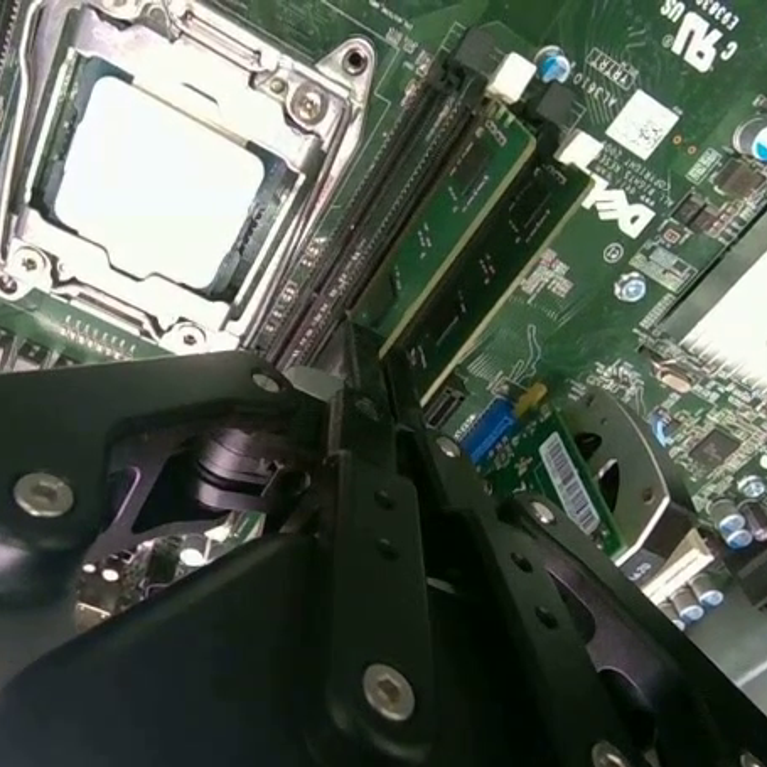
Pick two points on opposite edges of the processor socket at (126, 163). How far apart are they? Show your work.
True span ≈ 7.8 cm
Edges: (10, 138), (324, 208)
Span in pixels = √((324 - 10)² + (208 - 138)²) = 322 px
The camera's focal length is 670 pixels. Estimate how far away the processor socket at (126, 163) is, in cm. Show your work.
Depth = focal length · true span / span in pixels = 670 · 7.8 / 322 = 16.2 cm
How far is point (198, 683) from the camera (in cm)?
6.4
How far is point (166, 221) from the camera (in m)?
0.166
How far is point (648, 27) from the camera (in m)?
0.146
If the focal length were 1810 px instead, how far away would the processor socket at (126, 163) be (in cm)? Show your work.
Depth = focal length · true span / span in pixels = 1810 · 7.8 / 322 = 43.8 cm
